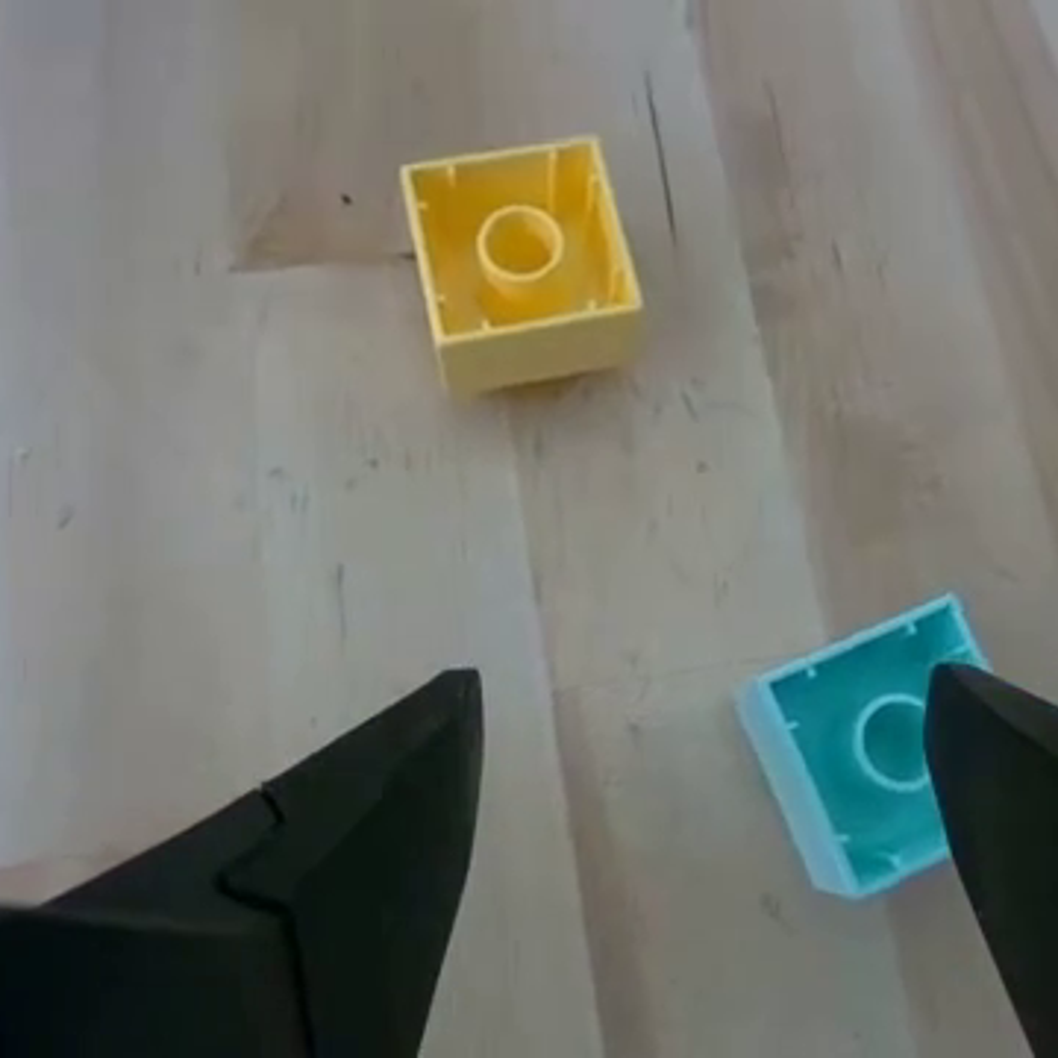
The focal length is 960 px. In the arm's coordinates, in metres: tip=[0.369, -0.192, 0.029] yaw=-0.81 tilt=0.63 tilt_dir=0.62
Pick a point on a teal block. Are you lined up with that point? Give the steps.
Teal block: pixel (859, 756)
Spot straight below the gripper: (663, 733)
Gap right in the picture ≈ 0.024 m
Gap up in the picture ≈ -0.004 m
Picture right, in the arm's axes = (cos(yaw), sin(yaw)) = (cos(-0.81), sin(-0.81)) = (0.689, -0.724)
Picture up, in the arm's axes = (-sin(yaw), cos(yaw)) = (0.724, 0.689)
Move = gap right · picture right + gap up · picture up = 0.024 · (0.689, -0.724) + (-0.004) · (0.724, 0.689) = (0.014, -0.020) m
Goal = tip + move = (0.369, -0.192) + (0.014, -0.020) = (0.383, -0.212) m
Distance to move = √(0.014² + (-0.020)²) = 0.024 m
Lined up (within 0.02 m)? 0.024 ≥ 0.02, so no
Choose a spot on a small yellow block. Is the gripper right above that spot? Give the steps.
Small yellow block: pixel (524, 265)
Spot straight below the gripper: (663, 733)
Gap right in the picture ≈ -0.024 m
Gap up in the picture ≈ 0.071 m
Picture right, in the arm's axes = (cos(yaw), sin(yaw)) = (cos(-0.81), sin(-0.81)) = (0.689, -0.724)
Picture up, in the arm's axes = (-sin(yaw), cos(yaw)) = (0.724, 0.689)
Move = gap right · picture right + gap up · picture up = -0.024 · (0.689, -0.724) + 0.071 · (0.724, 0.689) = (0.035, 0.066) m
Goal = tip + move = (0.369, -0.192) + (0.035, 0.066) = (0.404, -0.126) m
Distance to move = √(0.035² + 0.066²) = 0.075 m
Lined up (within 0.02 m)? 0.075 ≥ 0.02, so no
